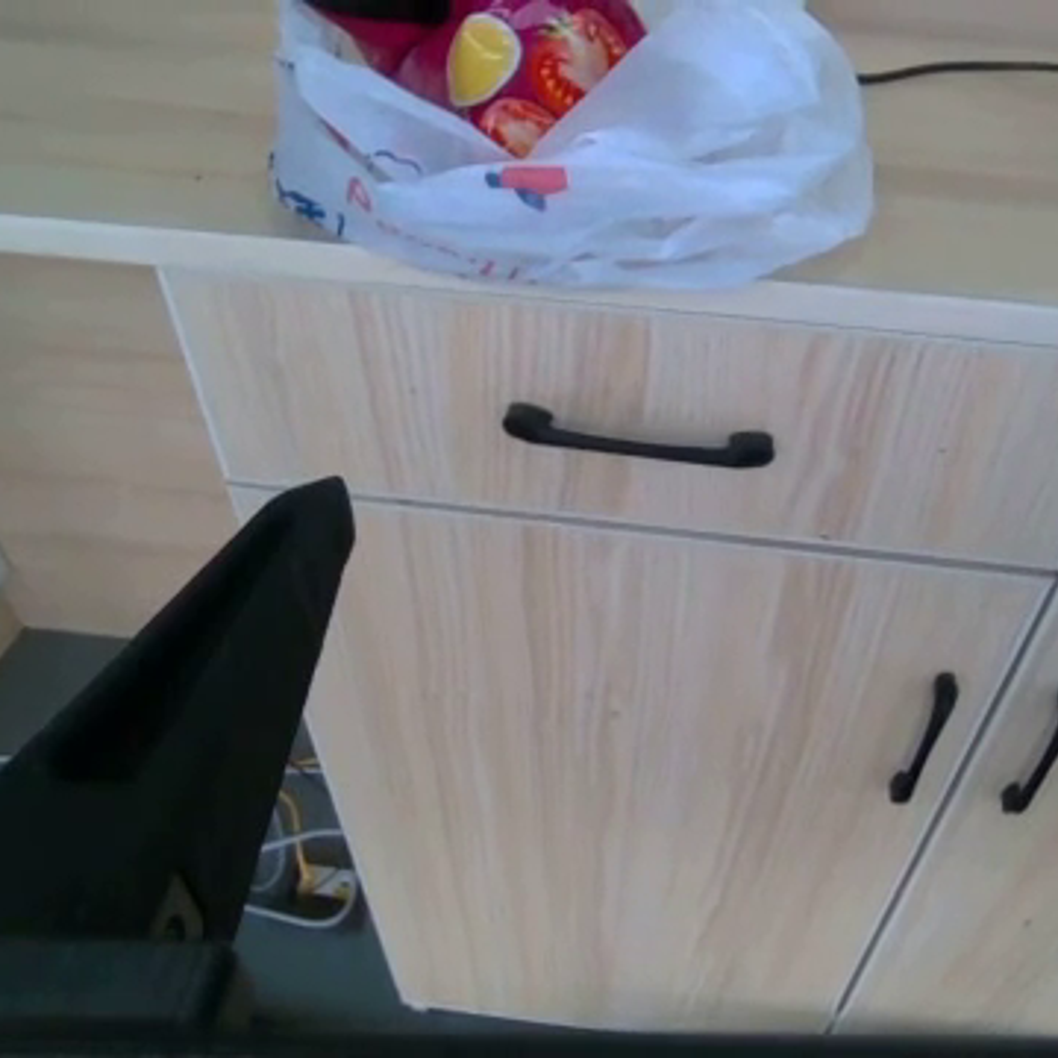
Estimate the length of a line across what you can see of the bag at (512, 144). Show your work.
Actual size ≈ 24.6 cm
Edges: (277, 144), (865, 144)
Size in the image = 865 − 277 = 588 px
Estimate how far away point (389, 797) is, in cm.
73.1
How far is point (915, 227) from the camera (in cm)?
45.1
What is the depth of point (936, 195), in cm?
47.5
